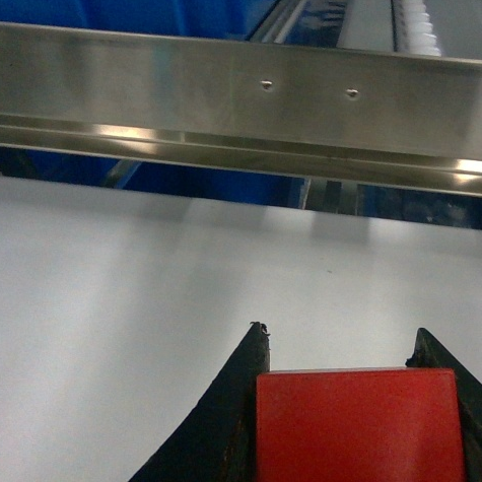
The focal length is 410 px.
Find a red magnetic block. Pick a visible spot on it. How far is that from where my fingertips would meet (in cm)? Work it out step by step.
Where the fingertips would meet: pixel (339, 339), depth ≈ 10.1 cm
Red magnetic block: pixel (374, 425), depth ≈ 6.5 cm
Ahead = object depth - fingertip depth = 6.5 - 10.1 = -3.6 cm
Right of the fingertips ≈ 0.3 cm
Down from the fingertips ≈ 0.6 cm
Straight-line distance = √(ahead² + right² + down²) = √((-3.6)² + 0.3² + 0.6²) = 3.7 cm
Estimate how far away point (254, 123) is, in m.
0.295
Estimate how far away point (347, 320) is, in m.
0.345
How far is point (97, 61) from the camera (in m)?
0.270
